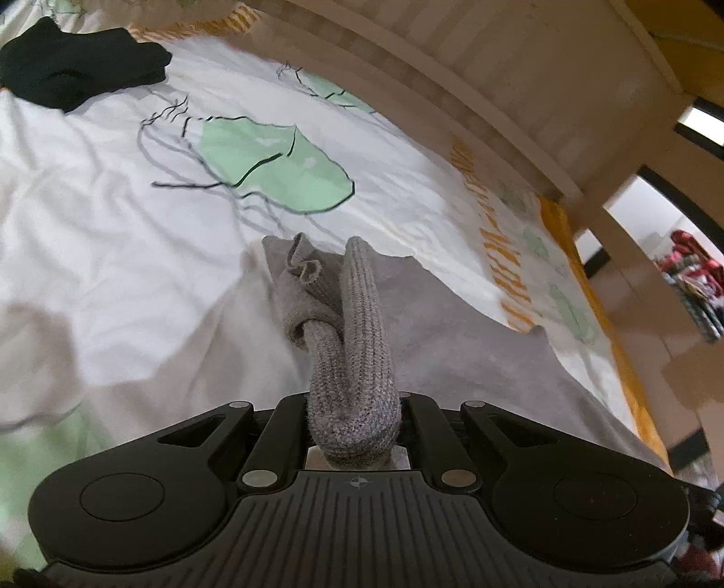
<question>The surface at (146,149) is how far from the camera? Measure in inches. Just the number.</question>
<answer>9.8</answer>
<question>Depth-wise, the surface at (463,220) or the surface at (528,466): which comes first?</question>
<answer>surface at (528,466)</answer>
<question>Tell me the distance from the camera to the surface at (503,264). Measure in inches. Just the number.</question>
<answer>22.3</answer>
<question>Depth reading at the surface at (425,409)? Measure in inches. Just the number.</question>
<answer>3.5</answer>
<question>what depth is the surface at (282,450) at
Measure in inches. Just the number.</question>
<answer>2.8</answer>
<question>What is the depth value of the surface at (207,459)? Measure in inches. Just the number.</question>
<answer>2.5</answer>
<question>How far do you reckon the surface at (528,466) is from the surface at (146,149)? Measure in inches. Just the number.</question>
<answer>14.0</answer>
